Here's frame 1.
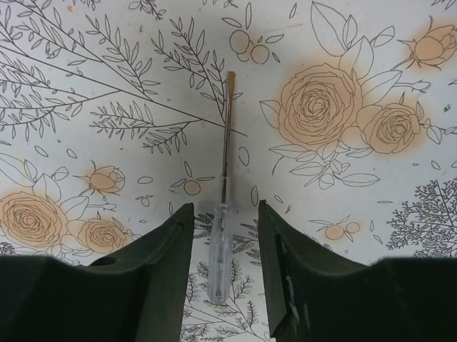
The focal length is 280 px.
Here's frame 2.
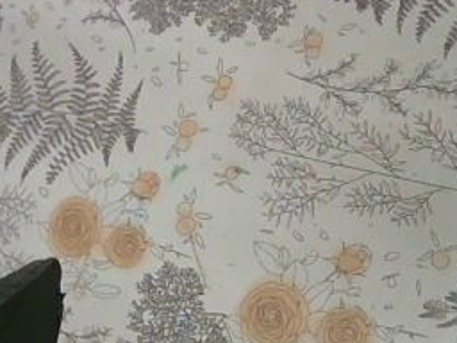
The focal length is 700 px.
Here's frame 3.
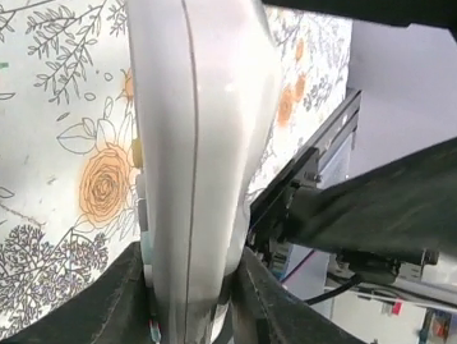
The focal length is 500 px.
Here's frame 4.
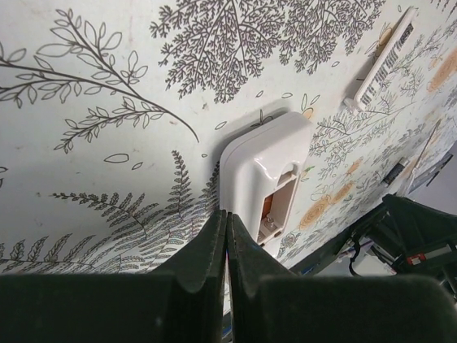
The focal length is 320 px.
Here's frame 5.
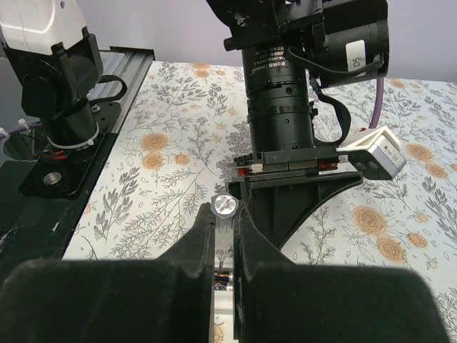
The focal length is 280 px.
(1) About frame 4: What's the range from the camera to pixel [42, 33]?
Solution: approximately 71 mm
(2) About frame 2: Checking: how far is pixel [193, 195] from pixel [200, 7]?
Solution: approximately 123 mm
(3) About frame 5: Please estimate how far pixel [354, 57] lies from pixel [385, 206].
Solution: approximately 212 mm
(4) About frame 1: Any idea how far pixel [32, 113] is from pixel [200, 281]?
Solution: approximately 136 mm
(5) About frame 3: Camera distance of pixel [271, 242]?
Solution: approximately 476 mm
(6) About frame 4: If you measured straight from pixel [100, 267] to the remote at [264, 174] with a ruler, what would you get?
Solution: approximately 81 mm
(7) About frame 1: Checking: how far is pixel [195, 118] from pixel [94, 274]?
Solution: approximately 103 mm
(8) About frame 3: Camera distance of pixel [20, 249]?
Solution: approximately 205 mm
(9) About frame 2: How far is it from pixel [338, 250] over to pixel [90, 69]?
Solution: approximately 212 mm
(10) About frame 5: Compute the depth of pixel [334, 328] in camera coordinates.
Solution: approximately 30 mm
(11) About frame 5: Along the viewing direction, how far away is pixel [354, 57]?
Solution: approximately 216 mm
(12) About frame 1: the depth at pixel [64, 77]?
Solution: approximately 128 mm
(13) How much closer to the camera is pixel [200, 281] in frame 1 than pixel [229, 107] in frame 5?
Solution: 294 mm
